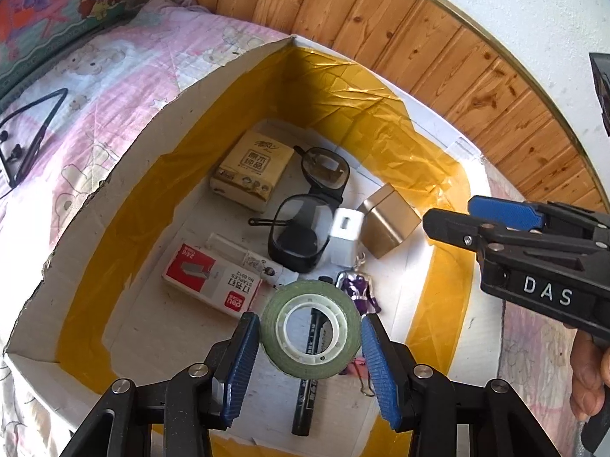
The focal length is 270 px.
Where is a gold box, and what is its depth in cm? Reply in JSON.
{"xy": [390, 223], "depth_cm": 23.4}
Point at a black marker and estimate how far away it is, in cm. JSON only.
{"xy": [308, 387], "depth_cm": 18.4}
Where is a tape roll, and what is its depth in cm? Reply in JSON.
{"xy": [322, 296], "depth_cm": 12.7}
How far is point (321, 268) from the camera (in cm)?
24.2
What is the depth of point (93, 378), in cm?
9.5
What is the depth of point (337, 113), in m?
0.25
